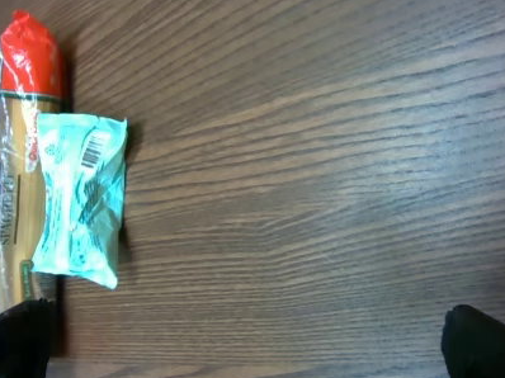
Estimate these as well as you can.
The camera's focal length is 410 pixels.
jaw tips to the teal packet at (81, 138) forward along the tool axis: 8 inches
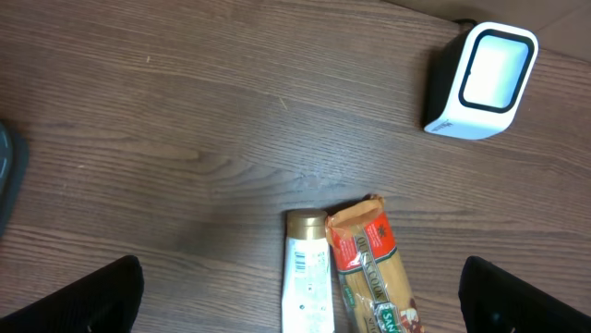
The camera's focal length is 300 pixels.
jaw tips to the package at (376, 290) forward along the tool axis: 7 inches
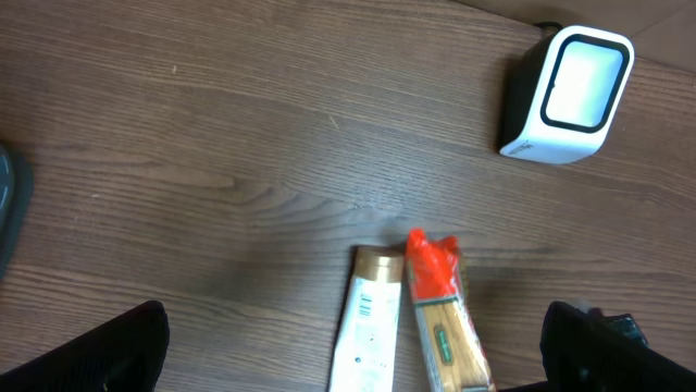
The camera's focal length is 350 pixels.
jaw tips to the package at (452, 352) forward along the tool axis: 6 inches
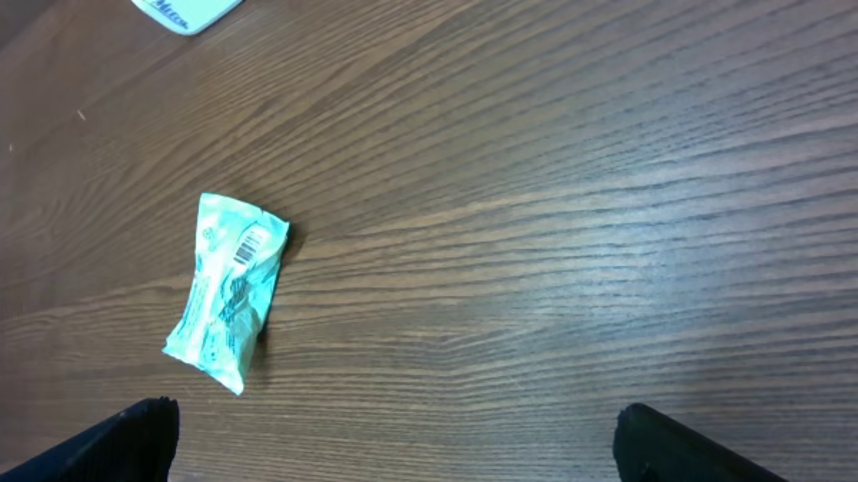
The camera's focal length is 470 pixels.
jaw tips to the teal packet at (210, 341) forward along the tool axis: 7 inches
